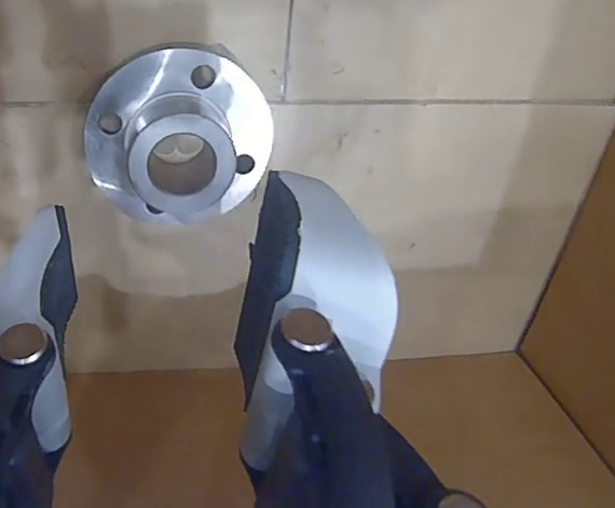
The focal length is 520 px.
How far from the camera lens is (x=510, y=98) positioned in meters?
0.201

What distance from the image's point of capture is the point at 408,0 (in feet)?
0.557

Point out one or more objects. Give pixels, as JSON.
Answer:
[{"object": "metal flange", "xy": [180, 150]}]

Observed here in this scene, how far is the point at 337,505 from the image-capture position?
7.0 centimetres

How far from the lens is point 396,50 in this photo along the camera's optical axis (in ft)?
0.583

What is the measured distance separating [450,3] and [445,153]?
5.3 centimetres

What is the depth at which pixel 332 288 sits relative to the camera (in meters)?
0.103

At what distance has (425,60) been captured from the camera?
183 millimetres

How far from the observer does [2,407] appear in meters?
0.070

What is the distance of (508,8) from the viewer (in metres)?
0.181

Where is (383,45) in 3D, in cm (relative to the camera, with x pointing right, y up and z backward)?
(2.4, 6.8, -17.6)

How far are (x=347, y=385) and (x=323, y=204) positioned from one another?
1.68 inches

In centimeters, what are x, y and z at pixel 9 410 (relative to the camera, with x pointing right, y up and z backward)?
(-4.4, -2.4, -7.0)

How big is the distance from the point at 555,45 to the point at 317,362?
16.1 centimetres
